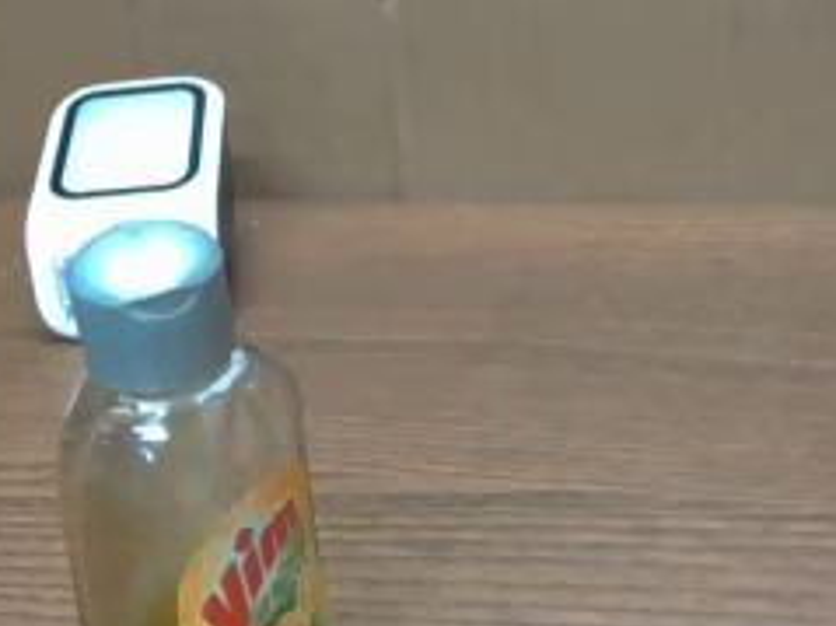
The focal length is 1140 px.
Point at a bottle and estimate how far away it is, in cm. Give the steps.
Position in the image: (208, 617)
Opposite edges: (76, 577), (315, 540)
Span in the image = √((315 - 76)² + (577 - 540)²) = 242 px
Real span ≈ 5.1 cm
Depth = focal length × real span / span in the image = 1140 × 5.1 / 242 = 24.0 cm
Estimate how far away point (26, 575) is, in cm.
38.9
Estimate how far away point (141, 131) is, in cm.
55.5
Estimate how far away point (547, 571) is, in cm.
36.3
